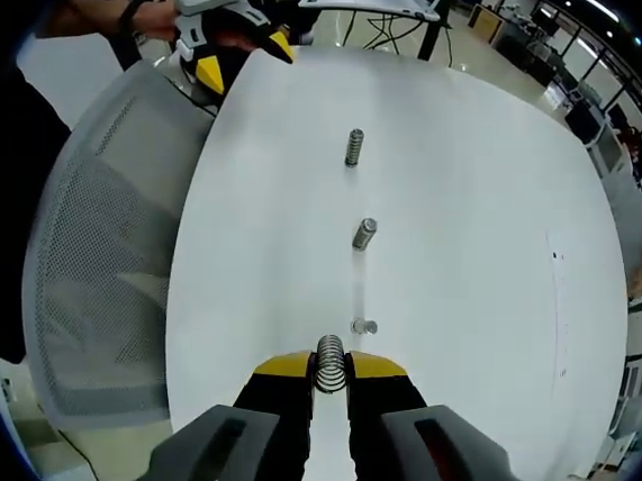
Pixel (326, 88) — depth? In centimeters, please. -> around 35.0 centimeters
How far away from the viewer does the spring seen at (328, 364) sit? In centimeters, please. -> around 10.8 centimeters
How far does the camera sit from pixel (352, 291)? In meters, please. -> around 0.242 meters
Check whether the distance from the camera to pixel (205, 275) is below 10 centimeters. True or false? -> false
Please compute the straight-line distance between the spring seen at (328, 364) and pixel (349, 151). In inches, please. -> around 9.2 inches
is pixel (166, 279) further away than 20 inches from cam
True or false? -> false
